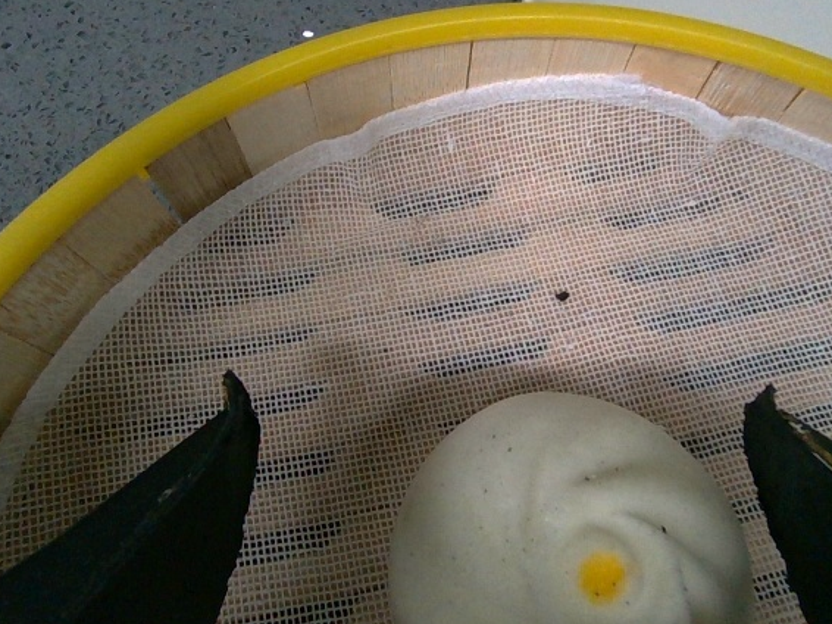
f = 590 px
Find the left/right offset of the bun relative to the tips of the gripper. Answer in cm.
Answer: right 0.9
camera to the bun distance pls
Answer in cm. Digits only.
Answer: 8.1
